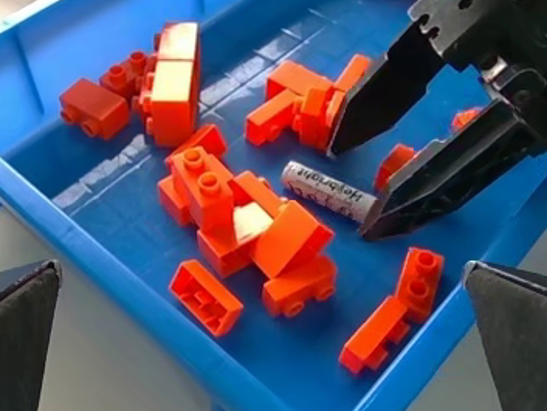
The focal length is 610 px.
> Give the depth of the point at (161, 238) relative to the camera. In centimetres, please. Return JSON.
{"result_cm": 25.9}
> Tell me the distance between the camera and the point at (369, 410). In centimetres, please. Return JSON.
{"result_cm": 16.2}
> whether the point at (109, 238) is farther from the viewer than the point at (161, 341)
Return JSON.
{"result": true}
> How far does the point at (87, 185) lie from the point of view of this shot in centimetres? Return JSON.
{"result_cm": 27.5}
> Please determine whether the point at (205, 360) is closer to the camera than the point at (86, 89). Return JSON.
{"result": true}
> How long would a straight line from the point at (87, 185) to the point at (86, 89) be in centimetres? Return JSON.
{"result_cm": 5.0}
